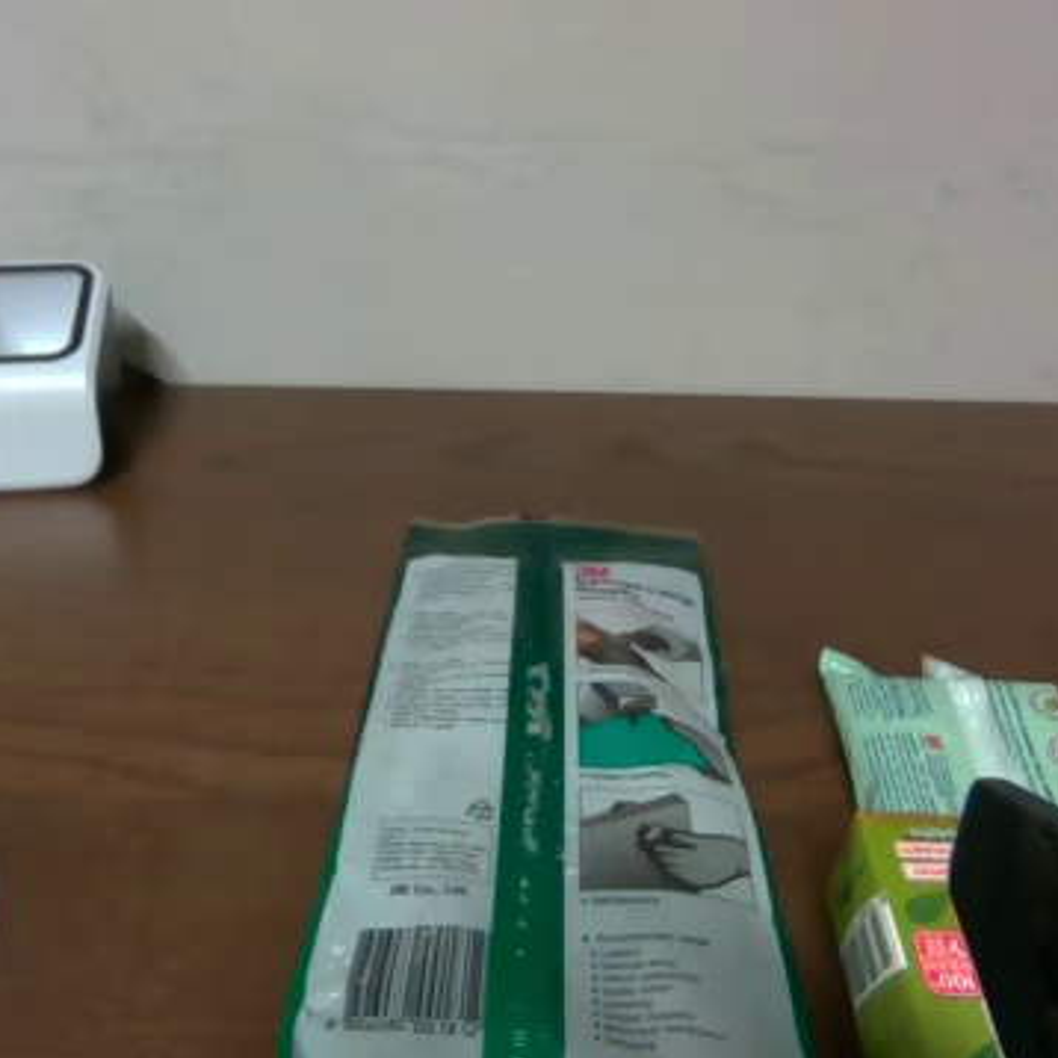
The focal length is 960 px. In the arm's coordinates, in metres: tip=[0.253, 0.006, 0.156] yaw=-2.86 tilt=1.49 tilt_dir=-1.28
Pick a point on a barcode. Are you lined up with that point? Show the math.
Barcode: pixel (418, 964)
Going straight down, the gripper lands: below the picture
Offset right in the picture: about -0.010 m
Offset up in the picture: about 0.099 m
Picture right, in the arm's axes = (cos(yaw), sin(yaw)) = (cos(-2.86), sin(-2.86)) = (-0.961, -0.278)
Picture up, in the arm's axes = (-sin(yaw), cos(yaw)) = (0.278, -0.961)
Move = offset right * picture right + offset up * picture up = -0.010 * (-0.961, -0.278) + 0.099 * (0.278, -0.961) = (0.037, -0.092) m
New position = tip + move = (0.253, 0.006) + (0.037, -0.092) = (0.290, -0.086) m
Length of the move = sqrt(0.037^2 + (-0.092)^2) = 0.099 m
Lined up (within 0.02 m)? 0.099 >= 0.02, so no
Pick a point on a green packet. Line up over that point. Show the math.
Green packet: pixel (944, 728)
Going straight down, the gripper lands: below the picture
Offset right in the picture: about 0.163 m
Offset up in the picture: about 0.182 m
Picture right, in the arm's axes = (cos(yaw), sin(yaw)) = (cos(-2.86), sin(-2.86)) = (-0.961, -0.278)
Picture up, in the arm's axes = (-sin(yaw), cos(yaw)) = (0.278, -0.961)
Move = offset right * picture right + offset up * picture up = 0.163 * (-0.961, -0.278) + 0.182 * (0.278, -0.961) = (-0.106, -0.220) m
New position = tip + move = (0.253, 0.006) + (-0.106, -0.220) = (0.147, -0.214) m
Length of the move = sqrt((-0.106)^2 + (-0.220)^2) = 0.244 m
Lined up already (within 0.02 m)? 0.244 >= 0.02, so no
